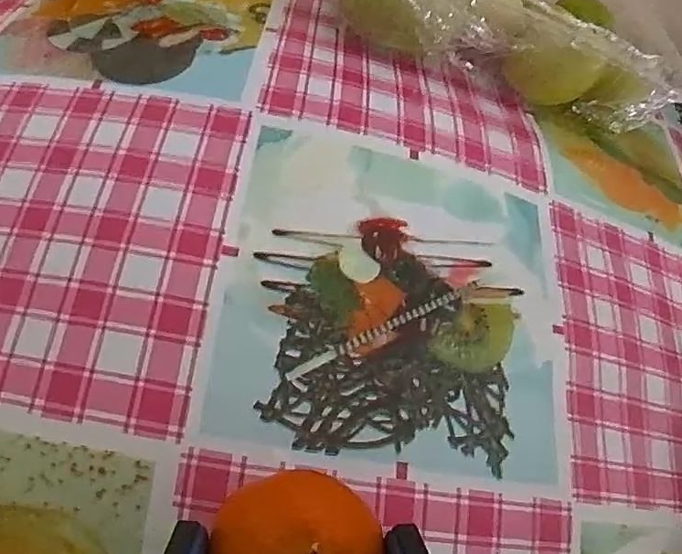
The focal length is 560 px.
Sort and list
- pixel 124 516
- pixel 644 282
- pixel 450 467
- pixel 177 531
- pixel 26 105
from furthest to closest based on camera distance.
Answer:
pixel 644 282 > pixel 26 105 > pixel 450 467 > pixel 124 516 > pixel 177 531

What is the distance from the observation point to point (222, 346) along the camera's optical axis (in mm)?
153

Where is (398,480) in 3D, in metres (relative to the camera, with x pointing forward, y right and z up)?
(0.147, 0.016, -0.055)

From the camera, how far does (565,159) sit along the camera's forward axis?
0.241 meters

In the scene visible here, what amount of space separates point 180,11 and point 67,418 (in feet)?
0.614

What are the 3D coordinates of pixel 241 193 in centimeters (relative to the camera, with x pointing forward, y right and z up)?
(18.1, -3.2, 2.8)

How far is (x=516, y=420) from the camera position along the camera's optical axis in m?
0.167

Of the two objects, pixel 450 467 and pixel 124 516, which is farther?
pixel 450 467

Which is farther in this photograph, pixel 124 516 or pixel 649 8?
pixel 649 8

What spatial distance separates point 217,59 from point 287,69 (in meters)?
0.028

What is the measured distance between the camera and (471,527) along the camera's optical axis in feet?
0.475

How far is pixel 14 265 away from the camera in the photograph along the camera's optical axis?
14.7 cm

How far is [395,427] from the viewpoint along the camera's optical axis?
6.09 inches

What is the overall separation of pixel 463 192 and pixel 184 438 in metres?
0.135

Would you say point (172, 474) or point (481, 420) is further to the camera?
point (481, 420)

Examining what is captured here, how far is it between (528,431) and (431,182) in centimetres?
9.6

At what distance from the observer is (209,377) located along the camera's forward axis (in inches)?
5.79

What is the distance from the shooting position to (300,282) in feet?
0.558

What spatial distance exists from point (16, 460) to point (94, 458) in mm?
21

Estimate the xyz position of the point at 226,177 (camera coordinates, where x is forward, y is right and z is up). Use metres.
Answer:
(0.182, -0.037, 0.034)

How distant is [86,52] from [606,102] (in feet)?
0.743

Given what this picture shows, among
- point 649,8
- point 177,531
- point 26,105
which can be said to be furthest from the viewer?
point 649,8

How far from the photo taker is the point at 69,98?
0.603 feet
